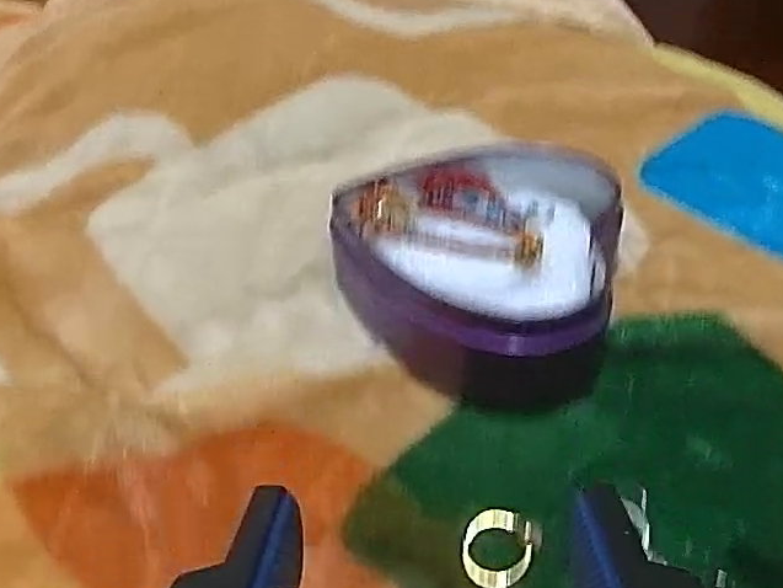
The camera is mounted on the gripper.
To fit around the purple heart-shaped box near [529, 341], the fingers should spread 0.090 m.
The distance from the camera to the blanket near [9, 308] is 0.237 m.
